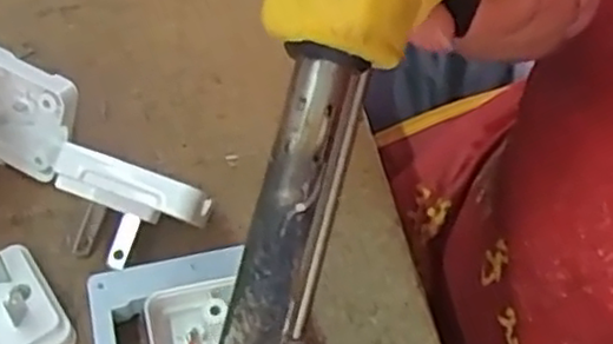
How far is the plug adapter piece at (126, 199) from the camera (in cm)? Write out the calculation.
Edges: (54, 167), (206, 222)
Physical size ≈ 5.1 cm
Size in the image = √((206 - 54)² + (222 - 167)²) = 162 px
Focal length ≈ 790 px
Distance from the camera = focal length × physical size / size in the image = 790 × 5.1 / 162 = 24.9 cm
